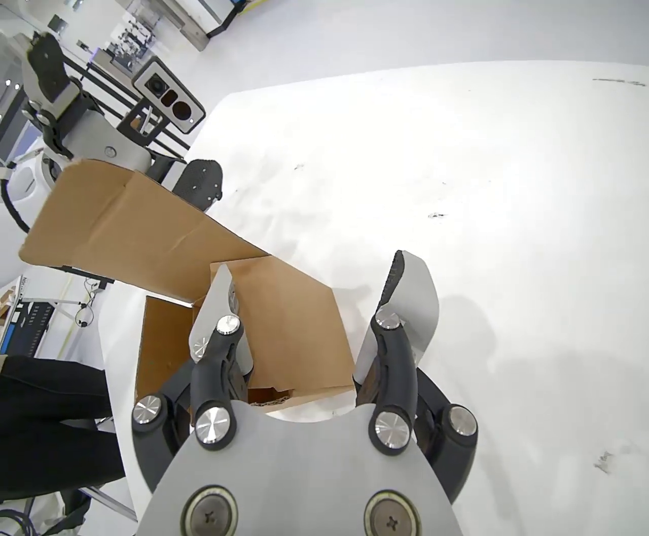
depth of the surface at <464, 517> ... 4.5 in
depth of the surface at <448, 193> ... 6.9 in
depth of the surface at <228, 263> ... 5.2 in
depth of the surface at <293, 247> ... 10.1 in
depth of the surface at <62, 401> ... 22.4 in
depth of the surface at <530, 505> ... 4.0 in
